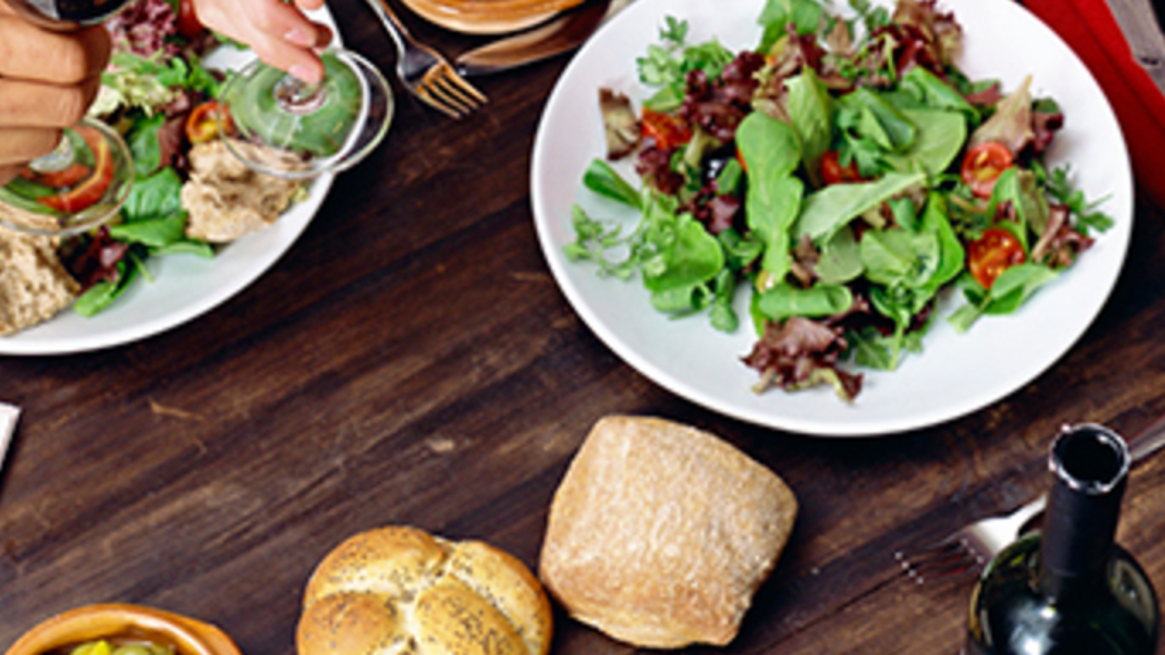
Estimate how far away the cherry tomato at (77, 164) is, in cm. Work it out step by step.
Edge pixels: (41, 205), (113, 134)
Physical span ≈ 8.1 cm
Span in the image = √((113 - 41)² + (205 - 134)²) = 101 px
Focal length ≈ 1680 px
Depth = focal length · physical span / span in the image = 1680 · 8.1 / 101 = 134.7 cm
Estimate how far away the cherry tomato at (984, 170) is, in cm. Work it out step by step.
Edge pixels: (1002, 143), (967, 187)
Physical span ≈ 4.4 cm
Span in the image = √((1002 - 967)² + (187 - 143)²) = 56 px
Depth = focal length · physical span / span in the image = 1680 · 4.4 / 56 = 132.0 cm
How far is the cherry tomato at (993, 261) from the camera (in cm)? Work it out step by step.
Edge pixels: (970, 274), (1015, 236)
Physical span ≈ 4.4 cm
Span in the image = √((1015 - 970)² + (274 - 236)²) = 59 px
Depth = focal length · physical span / span in the image = 1680 · 4.4 / 59 = 125.3 cm
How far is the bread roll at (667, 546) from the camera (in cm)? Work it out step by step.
Edge pixels: (559, 483), (760, 587)
Physical span ≈ 15.6 cm
Span in the image = √((760 - 559)² + (587 - 483)²) = 226 px
Depth = focal length · physical span / span in the image = 1680 · 15.6 / 226 = 116.0 cm
